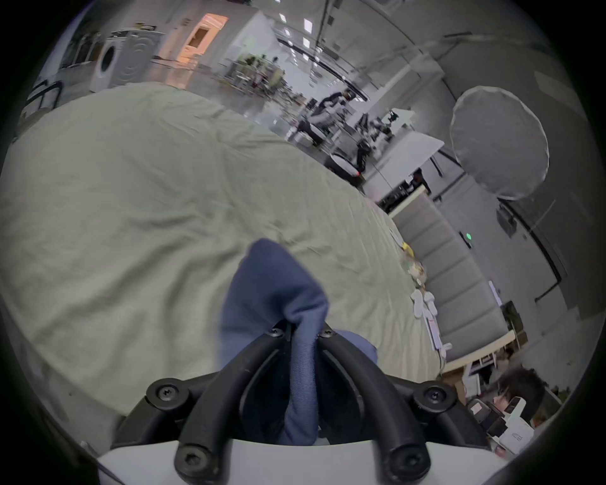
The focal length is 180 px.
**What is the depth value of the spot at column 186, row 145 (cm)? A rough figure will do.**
Approx. 37 cm

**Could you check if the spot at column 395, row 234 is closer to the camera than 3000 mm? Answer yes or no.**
Yes

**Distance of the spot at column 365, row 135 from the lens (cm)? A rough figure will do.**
Approx. 228 cm

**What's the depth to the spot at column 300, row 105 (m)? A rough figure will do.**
Approx. 5.30 m

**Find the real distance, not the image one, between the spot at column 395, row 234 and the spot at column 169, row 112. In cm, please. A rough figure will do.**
Approx. 135 cm

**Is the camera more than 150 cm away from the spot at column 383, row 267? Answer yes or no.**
No

